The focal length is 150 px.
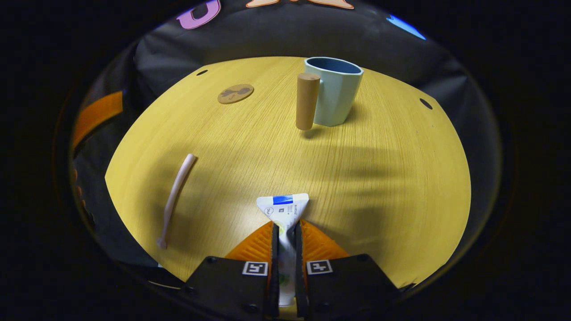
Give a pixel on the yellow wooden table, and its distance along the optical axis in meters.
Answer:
(379,178), 0.163 meters

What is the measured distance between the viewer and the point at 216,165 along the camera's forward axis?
0.184 m

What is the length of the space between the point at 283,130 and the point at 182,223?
0.215 metres

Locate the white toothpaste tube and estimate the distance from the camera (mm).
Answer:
(284, 209), 133 mm

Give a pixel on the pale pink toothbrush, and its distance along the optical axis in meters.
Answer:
(178,180), 0.164 meters

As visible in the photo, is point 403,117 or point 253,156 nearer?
point 253,156

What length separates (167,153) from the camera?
0.662 ft

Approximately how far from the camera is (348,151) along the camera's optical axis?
0.606 ft

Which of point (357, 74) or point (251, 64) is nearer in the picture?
point (357, 74)

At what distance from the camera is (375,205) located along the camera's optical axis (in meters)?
0.147

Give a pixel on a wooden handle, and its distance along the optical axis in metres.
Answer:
(307, 101), 0.136 metres

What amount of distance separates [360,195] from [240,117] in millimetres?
228

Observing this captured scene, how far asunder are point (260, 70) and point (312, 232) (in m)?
0.447

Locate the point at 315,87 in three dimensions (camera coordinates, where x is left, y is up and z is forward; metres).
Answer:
(-0.029, 0.086, 0.121)

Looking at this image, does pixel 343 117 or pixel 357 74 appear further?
pixel 343 117

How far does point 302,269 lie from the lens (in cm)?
6.5

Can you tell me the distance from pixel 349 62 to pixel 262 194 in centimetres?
24.1

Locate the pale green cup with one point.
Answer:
(335, 91)

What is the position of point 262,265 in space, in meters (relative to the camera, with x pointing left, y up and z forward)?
(0.014, -0.069, 0.064)

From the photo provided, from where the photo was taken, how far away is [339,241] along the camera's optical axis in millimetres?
131

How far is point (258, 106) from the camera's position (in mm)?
237

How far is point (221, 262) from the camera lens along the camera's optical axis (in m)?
0.062

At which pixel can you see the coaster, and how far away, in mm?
(235, 93), 261 mm
